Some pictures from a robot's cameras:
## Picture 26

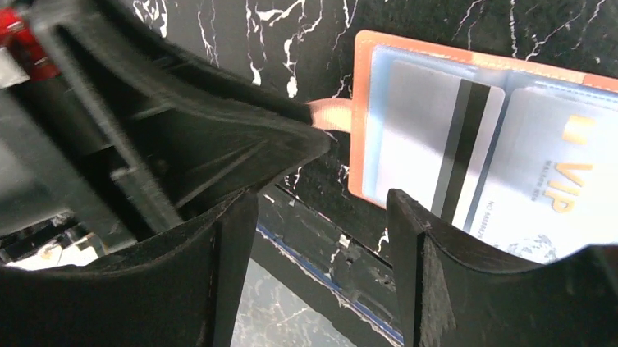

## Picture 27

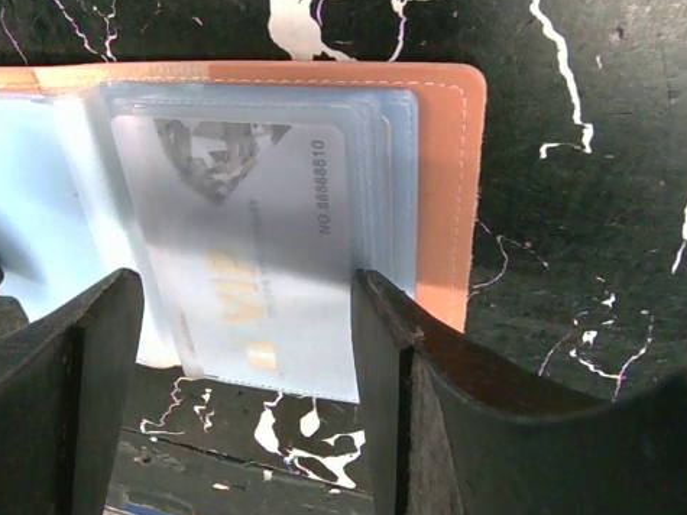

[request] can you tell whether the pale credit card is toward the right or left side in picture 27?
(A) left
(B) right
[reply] A
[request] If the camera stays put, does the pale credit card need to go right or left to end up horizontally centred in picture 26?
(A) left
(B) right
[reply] A
